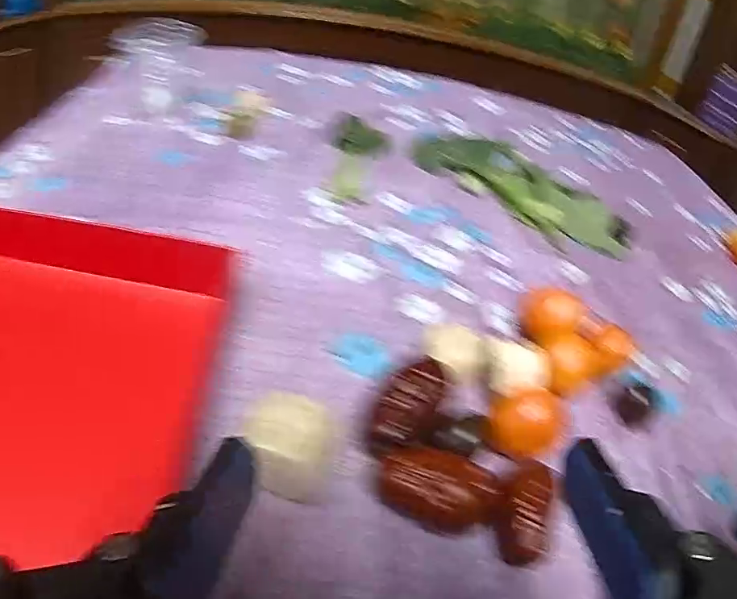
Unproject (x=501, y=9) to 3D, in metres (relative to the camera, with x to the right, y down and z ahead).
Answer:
(0.364, -0.834, 1.205)

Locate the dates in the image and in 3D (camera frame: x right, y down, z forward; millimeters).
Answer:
(439, 488), at (26, 70, 174)

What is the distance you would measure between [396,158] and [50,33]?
4.157ft

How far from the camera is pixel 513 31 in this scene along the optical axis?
121.4 centimetres

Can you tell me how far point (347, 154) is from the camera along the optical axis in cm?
41.3

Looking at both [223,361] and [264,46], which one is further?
[264,46]

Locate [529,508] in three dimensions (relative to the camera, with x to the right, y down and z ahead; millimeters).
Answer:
(62, 81, 173)

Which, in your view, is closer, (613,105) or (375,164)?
(375,164)

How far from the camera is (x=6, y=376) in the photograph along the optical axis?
0.619 feet

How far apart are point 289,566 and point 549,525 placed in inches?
4.01

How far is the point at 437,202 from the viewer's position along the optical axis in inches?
14.97

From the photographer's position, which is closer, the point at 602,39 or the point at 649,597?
the point at 649,597

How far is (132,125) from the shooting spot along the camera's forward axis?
0.413 meters

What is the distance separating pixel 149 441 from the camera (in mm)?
189

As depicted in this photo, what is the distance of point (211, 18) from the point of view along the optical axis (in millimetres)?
1091

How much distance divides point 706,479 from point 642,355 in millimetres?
95

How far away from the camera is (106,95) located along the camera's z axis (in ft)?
1.478

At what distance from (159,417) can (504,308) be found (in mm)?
205
